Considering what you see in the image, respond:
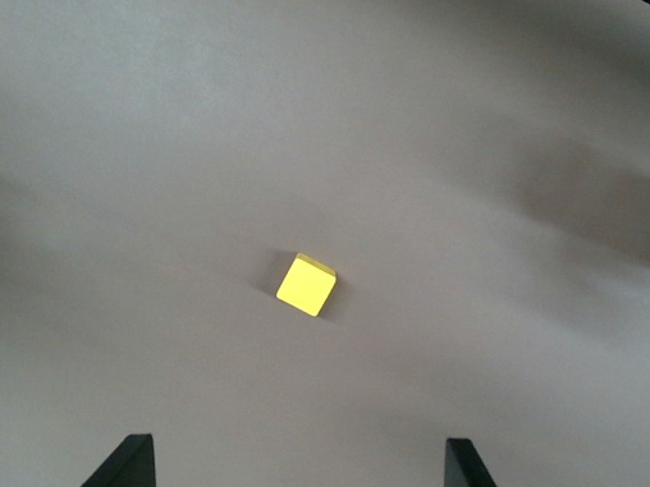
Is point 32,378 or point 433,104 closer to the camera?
point 433,104

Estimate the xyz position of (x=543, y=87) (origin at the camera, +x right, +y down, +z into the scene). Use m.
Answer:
(0.242, -0.173, 0.550)

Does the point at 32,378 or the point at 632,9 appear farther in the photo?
the point at 32,378

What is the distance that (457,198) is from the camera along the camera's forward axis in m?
0.564

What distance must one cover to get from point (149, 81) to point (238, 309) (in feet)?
0.901

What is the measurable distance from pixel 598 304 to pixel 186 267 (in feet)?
1.598

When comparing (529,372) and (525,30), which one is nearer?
(525,30)

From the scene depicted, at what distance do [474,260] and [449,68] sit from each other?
0.709 feet

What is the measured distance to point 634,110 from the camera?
0.550 metres

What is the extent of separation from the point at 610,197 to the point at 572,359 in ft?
0.644

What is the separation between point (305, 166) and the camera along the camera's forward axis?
0.565m

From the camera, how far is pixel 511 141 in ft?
1.826

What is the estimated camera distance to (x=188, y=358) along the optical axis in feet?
1.935

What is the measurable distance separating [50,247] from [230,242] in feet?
0.690

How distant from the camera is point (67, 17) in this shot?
55.3 cm

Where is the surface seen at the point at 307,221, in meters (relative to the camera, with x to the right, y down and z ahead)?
(-0.020, -0.024, 0.571)

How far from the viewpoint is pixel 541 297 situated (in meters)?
0.573

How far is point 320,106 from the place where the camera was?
0.557 metres

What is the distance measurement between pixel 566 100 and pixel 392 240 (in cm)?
24.8

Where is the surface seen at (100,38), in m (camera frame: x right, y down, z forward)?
(-0.245, -0.223, 0.555)

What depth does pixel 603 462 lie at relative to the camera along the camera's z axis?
0.592m
